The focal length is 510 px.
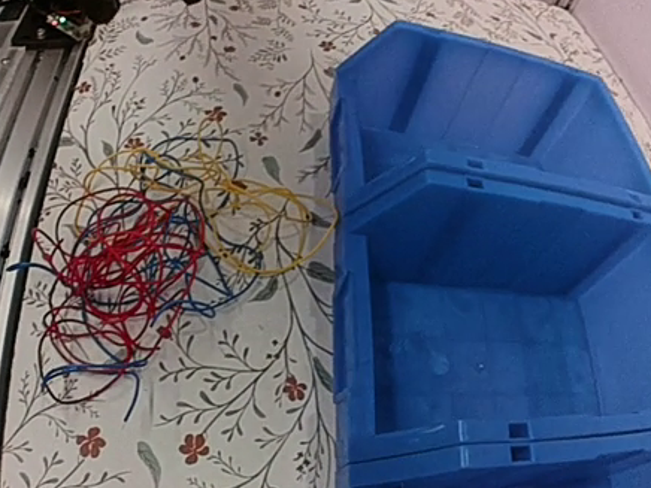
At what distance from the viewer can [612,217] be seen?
1.008 ft

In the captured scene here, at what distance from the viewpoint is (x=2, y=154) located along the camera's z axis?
1.198 feet

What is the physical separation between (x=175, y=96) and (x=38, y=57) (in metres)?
0.161

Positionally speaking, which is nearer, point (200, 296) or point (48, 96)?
point (200, 296)

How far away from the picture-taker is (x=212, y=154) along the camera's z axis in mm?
402

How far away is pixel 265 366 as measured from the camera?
0.318m

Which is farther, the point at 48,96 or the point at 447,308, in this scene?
the point at 48,96

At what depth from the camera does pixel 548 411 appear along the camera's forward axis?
0.340 metres

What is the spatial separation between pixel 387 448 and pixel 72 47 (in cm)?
46.4

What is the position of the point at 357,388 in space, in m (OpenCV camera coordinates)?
(0.018, 0.078, 0.266)

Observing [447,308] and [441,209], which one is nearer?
[441,209]

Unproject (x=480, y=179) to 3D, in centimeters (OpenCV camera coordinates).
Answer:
(9.1, -3.8, 29.0)

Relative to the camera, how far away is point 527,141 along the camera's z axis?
0.460 m

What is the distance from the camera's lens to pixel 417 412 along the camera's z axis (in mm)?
320

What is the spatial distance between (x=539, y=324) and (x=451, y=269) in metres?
0.096

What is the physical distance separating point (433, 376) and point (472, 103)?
0.236 meters

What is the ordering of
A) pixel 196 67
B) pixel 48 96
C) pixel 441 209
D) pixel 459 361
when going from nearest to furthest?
1. pixel 441 209
2. pixel 459 361
3. pixel 48 96
4. pixel 196 67

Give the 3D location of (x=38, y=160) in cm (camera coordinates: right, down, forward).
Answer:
(-23.3, -7.0, 36.5)

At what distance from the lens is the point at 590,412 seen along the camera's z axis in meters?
0.346

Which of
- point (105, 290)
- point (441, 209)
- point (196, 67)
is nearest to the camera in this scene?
point (441, 209)

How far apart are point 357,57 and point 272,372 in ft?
0.810

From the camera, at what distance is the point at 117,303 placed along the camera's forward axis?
12.44 inches

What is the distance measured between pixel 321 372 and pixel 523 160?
298 mm
